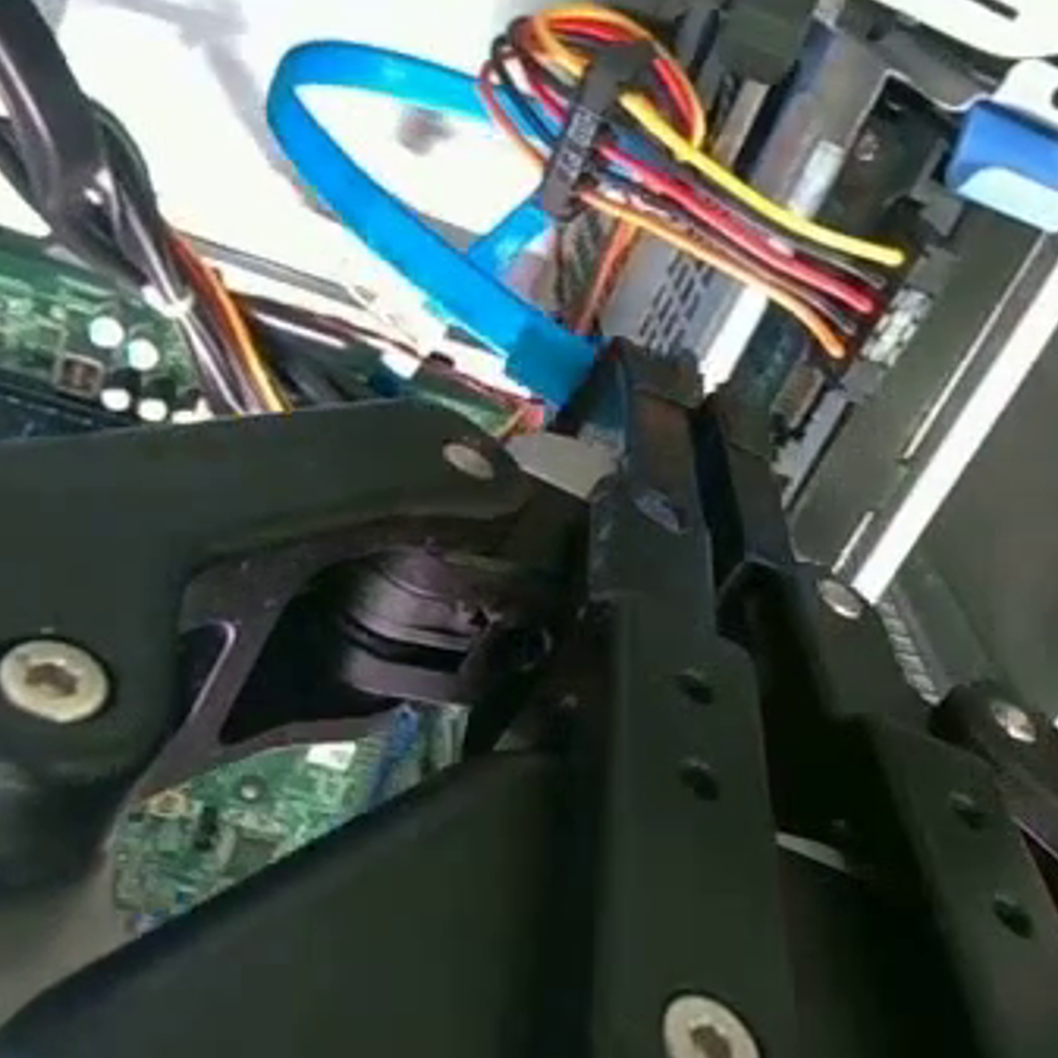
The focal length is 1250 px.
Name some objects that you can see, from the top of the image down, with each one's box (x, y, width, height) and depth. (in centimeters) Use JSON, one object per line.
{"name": "multicolored power cable", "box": [477, 3, 430, 355], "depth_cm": 16.9}
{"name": "green circuit board", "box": [113, 706, 352, 226], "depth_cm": 41.0}

